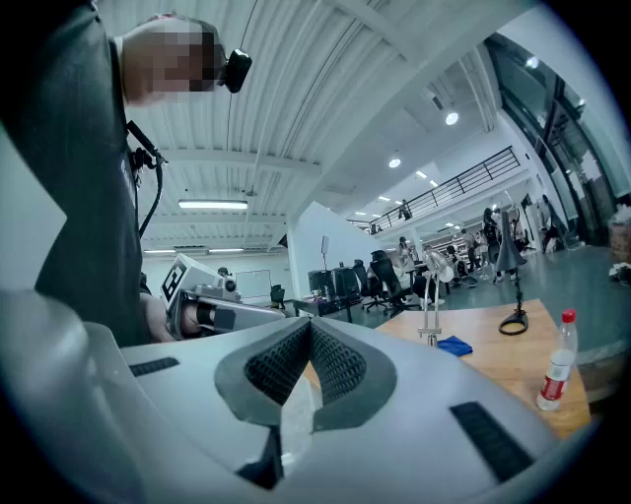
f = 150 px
**Does pixel (181,196) or pixel (311,324) sit farther from the camera?**
pixel (181,196)

**Which of pixel (274,217) and pixel (313,148) is at the front, depth-wise?**
pixel (313,148)

**Please report the distance between the lens and pixel (332,125).**
about 1.49 m

